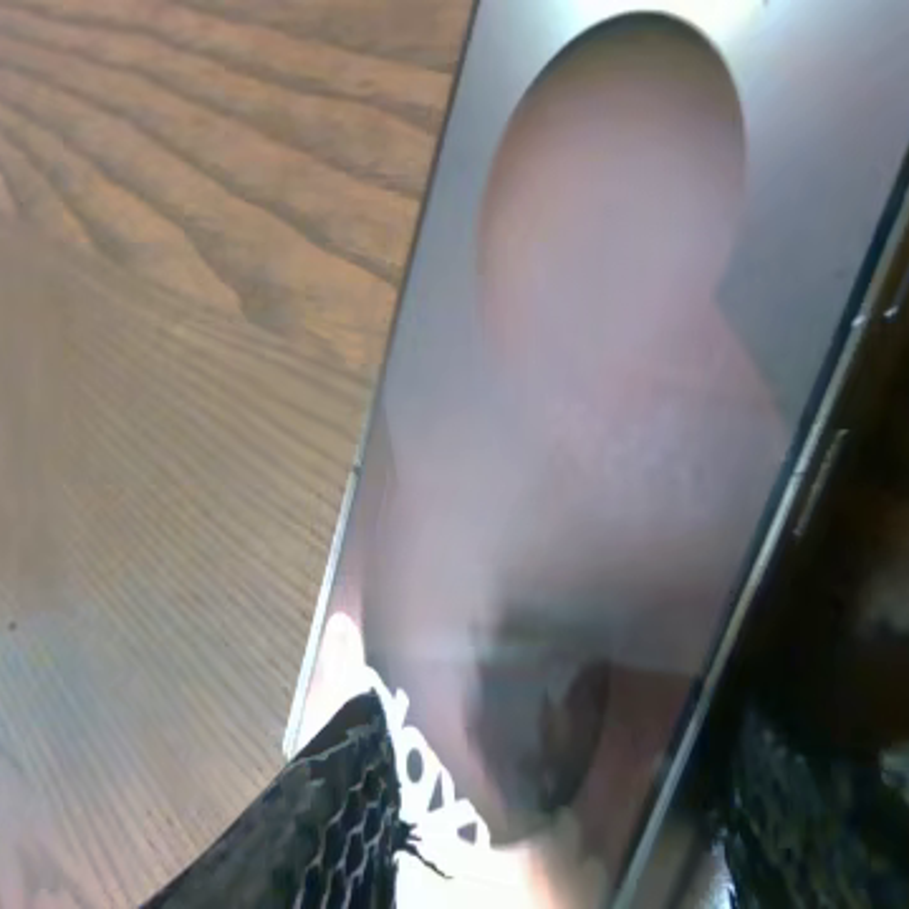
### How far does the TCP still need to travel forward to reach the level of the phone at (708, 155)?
~1.8 cm

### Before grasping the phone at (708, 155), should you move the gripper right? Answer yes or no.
Yes

